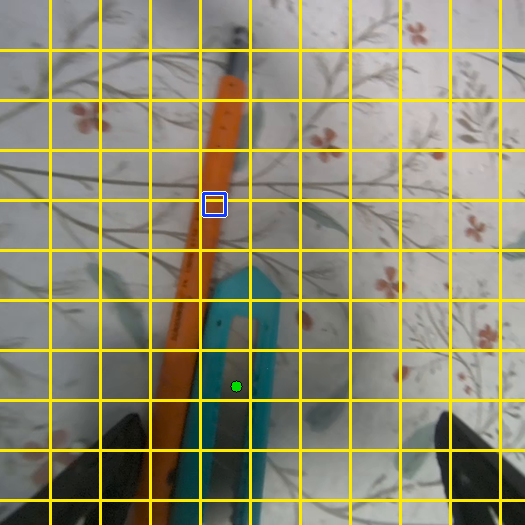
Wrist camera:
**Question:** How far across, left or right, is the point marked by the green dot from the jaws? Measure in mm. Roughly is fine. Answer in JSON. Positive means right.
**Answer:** {"right_mm": -18}

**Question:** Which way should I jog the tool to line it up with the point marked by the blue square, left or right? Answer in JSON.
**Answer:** {"value": "left"}

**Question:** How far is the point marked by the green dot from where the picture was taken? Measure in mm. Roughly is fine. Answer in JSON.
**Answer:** {"value_mm": 107}

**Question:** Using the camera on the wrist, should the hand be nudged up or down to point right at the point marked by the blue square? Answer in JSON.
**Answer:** {"value": "up"}

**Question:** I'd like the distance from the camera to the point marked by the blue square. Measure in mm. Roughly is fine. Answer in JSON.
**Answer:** {"value_mm": 103}

